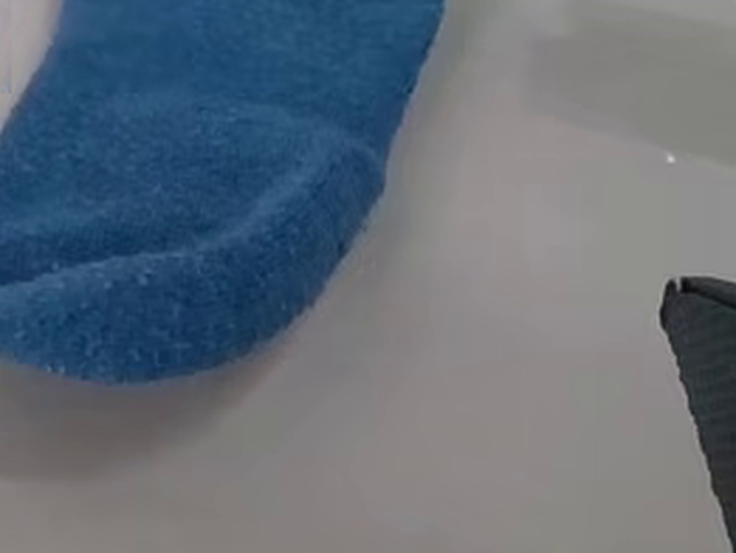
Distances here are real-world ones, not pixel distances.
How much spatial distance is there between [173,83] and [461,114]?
69 mm

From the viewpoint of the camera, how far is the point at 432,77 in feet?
0.895

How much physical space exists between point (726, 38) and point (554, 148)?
0.236 ft

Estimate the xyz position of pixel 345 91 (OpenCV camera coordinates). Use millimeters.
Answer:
(-5, -39, 237)

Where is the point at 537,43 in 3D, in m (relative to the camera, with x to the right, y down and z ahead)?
(0.042, -0.059, 0.287)

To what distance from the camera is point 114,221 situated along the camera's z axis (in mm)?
198

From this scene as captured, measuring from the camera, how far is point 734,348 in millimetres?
98

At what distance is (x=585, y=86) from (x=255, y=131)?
95mm

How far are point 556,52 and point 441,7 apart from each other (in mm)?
34

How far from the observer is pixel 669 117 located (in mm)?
274

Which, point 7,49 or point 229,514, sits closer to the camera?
point 229,514

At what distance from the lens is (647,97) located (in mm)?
278

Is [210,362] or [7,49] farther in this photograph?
[7,49]

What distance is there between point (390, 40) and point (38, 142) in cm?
8.5

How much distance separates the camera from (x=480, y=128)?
261mm

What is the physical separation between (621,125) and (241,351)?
12.5 centimetres

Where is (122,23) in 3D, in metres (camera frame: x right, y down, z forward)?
(-0.057, -0.059, 0.250)

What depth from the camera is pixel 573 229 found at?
24.1cm

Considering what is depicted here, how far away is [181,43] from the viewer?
0.245 metres

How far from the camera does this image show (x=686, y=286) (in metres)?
0.107
